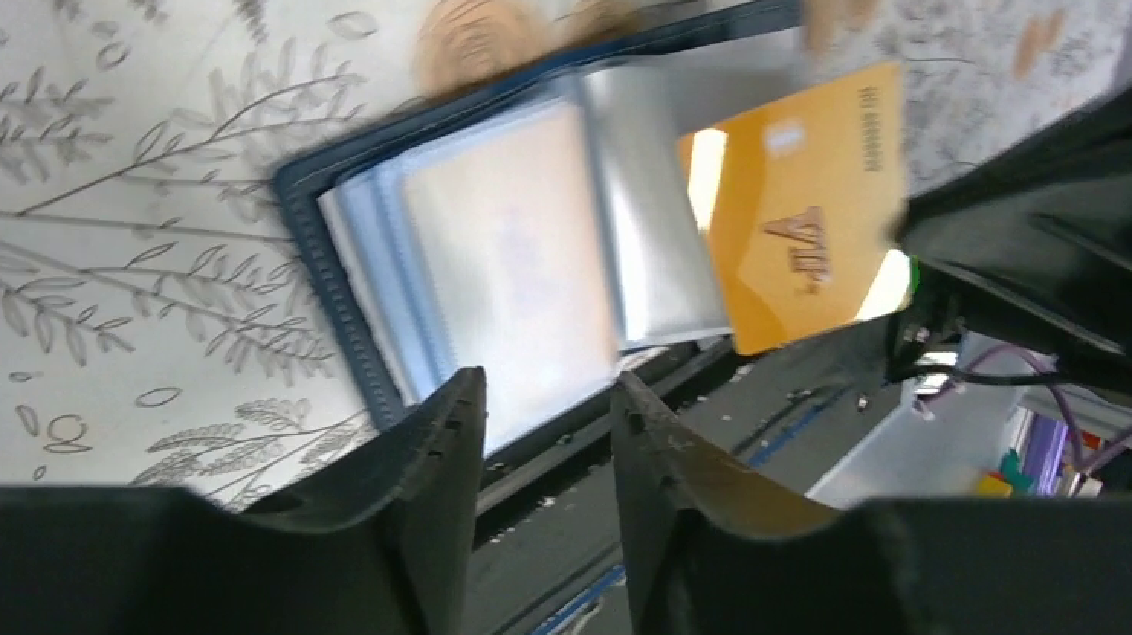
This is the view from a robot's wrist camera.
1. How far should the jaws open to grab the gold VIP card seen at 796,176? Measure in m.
0.054 metres
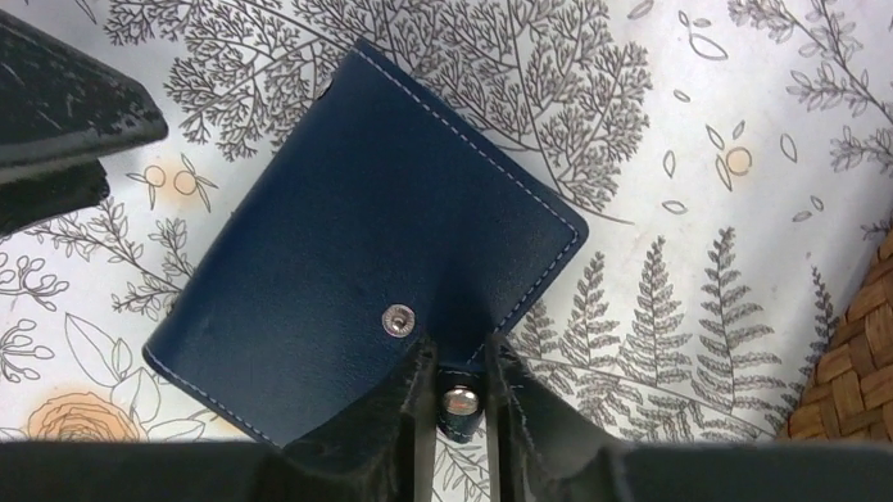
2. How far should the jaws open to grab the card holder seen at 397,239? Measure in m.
0.068 metres
